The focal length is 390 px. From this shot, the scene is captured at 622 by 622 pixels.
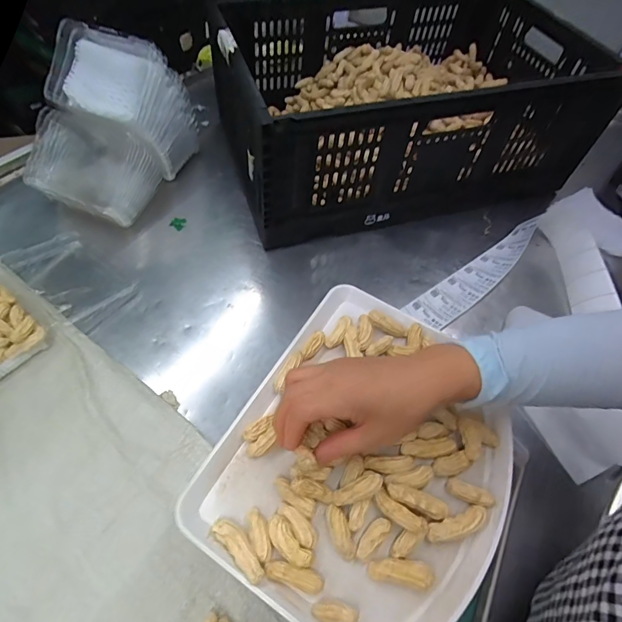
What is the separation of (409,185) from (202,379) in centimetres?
44.8

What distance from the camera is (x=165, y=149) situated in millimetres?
655

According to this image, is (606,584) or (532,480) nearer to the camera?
(606,584)

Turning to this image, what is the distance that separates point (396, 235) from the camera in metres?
0.675

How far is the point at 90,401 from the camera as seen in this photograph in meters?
0.469

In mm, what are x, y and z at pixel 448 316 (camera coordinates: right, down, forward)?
(205, 8, 598)

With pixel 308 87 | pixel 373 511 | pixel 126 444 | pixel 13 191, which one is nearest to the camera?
pixel 373 511

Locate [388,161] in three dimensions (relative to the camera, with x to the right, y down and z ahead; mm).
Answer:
(116, -229, 598)

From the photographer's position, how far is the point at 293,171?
0.544 metres

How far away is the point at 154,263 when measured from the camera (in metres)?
0.615

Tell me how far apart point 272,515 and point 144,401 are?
23.4 cm

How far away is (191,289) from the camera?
588 mm

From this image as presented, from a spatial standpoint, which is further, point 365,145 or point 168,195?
point 168,195

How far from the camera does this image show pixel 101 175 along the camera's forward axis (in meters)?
0.593

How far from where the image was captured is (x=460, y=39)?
78.7 cm

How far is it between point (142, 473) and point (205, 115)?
2.367ft

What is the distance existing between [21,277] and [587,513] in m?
0.816

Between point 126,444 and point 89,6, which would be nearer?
point 126,444

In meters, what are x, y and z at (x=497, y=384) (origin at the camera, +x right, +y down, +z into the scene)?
(0.144, 0.057, 0.315)

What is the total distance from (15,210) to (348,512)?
2.339 feet

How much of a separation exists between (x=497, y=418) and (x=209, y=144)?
692 millimetres

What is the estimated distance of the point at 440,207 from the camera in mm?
700

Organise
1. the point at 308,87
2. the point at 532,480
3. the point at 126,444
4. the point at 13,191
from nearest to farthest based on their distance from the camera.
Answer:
the point at 126,444 → the point at 532,480 → the point at 13,191 → the point at 308,87
